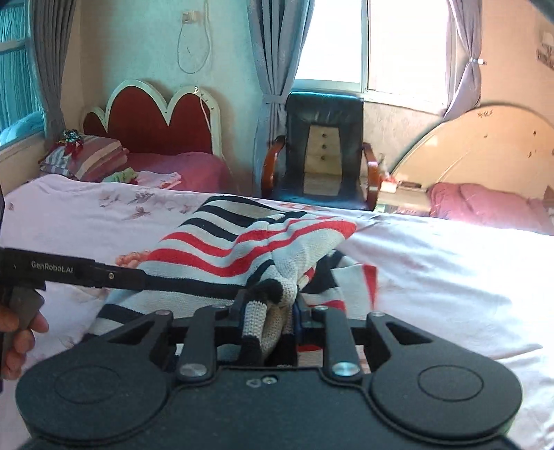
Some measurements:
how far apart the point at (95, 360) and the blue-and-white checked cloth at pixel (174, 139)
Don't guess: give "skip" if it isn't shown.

skip

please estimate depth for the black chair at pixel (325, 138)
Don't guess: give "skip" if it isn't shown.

About 1.38 metres.

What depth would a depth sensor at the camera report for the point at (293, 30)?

About 1.11 metres.

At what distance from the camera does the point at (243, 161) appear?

About 1.69 metres.

